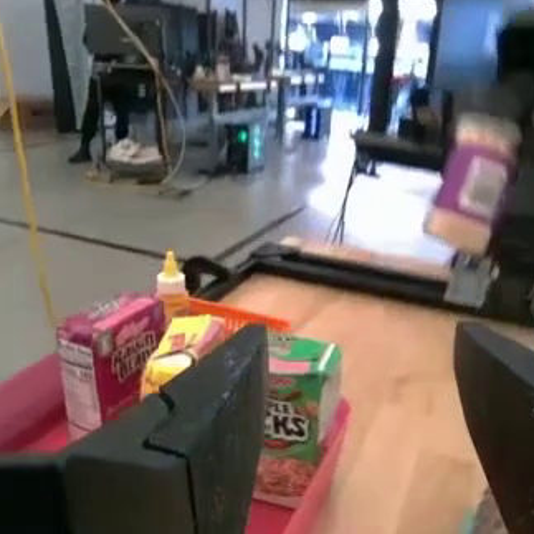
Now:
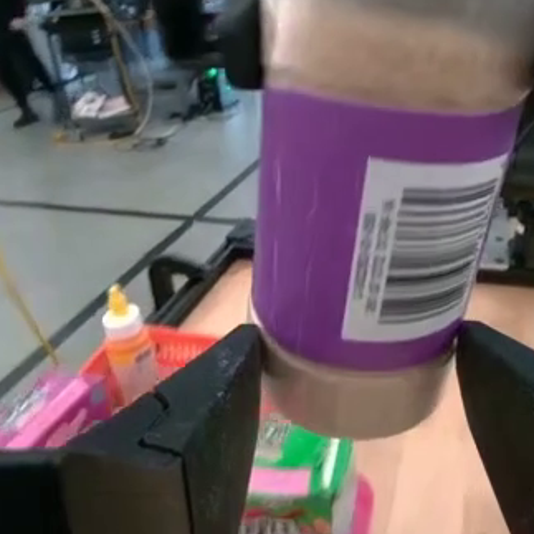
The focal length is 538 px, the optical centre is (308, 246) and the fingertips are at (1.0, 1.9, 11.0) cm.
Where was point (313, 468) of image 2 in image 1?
[312, 359]
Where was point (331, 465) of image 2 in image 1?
[325, 359]
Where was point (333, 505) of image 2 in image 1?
[323, 386]
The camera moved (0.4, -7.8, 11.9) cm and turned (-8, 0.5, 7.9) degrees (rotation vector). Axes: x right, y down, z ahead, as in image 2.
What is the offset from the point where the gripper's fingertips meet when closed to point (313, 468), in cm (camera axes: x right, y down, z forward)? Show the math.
Same point in image 1: (312, 359)
Lens distortion: small
With the camera's turn undone = (312, 359) rotated by (8, -0.5, -7.9) degrees = (317, 281)
Disparity in y = 281 − 468 = -187 px
Pixels from centre = 281 − 246 = 35 px
Depth = (focal length × move down − pixels from centre × move ahead) / disparity = (538 × (-7.8) − 35 × 11.9) / (-187) = (-4196.4 − 416.5) / (-187) = -4612.9 / (-187) = 24.7 cm
Right of the camera = (x − centre x) × depth / focal length = (313 − 308) × 24.7 / 538 = 0.2 cm
Down from the camera = (y − centre y) × depth / focal length = (468 − 246) × 24.7 / 538 = 10.2 cm
Offset = (right, down, depth) − fingertips = (0.2, 10.2, 24.7) − (1.0, 1.9, 11.0) = (-0.8, 8.3, 13.7) cm
Would the fingertips close on that exact spot? no
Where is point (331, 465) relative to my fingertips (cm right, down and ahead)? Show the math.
Same point in image 1: (325, 359)
Lens distortion: small
With the camera's turn undone = (325, 359) rotated by (8, -0.5, -7.9) degrees = (330, 280)
Disparity in y = 280 − 465 = -185 px
Pixels from centre = 280 − 246 = 34 px
Depth = (focal length × move down − pixels from centre × move ahead) / disparity = (538 × (-7.8) − 34 × 11.9) / (-185) = (-4196.4 − 404.6) / (-185) = -4601 / (-185) = 24.9 cm
Right of the camera = (x − centre x) × depth / focal length = (331 − 308) × 24.9 / 538 = 1.1 cm
Down from the camera = (y − centre y) × depth / focal length = (465 − 246) × 24.9 / 538 = 10.1 cm
Offset = (right, down, depth) − fingertips = (1.1, 10.1, 24.9) − (1.0, 1.9, 11.0) = (0.1, 8.2, 13.9) cm
Would the fingertips close on that exact spot? no
